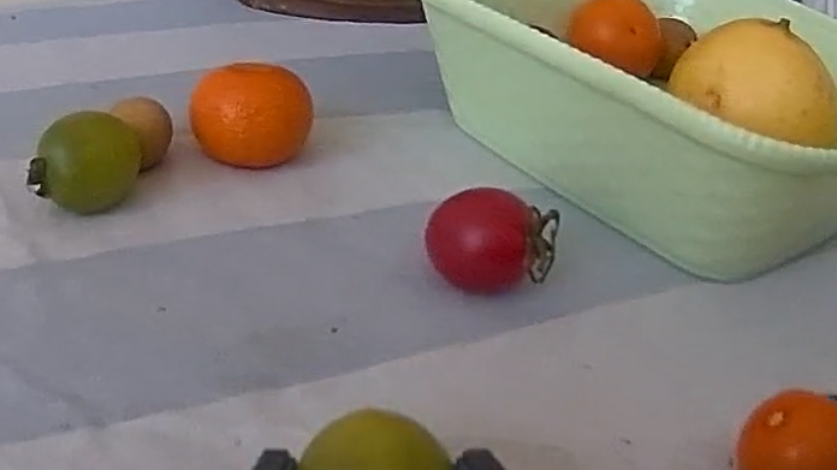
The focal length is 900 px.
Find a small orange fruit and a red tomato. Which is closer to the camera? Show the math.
Small orange fruit: at (801, 441), depth: about 16.6 cm
Red tomato: at (482, 241), depth: about 22.3 cm
Depths: 16.6 < 22.3
Answer: small orange fruit
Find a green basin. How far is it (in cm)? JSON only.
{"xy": [618, 162], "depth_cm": 25.5}
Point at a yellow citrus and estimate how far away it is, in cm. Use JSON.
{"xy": [758, 83], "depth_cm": 27.0}
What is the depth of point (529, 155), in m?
0.29
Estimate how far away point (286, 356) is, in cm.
20.8
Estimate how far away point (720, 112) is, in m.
0.28
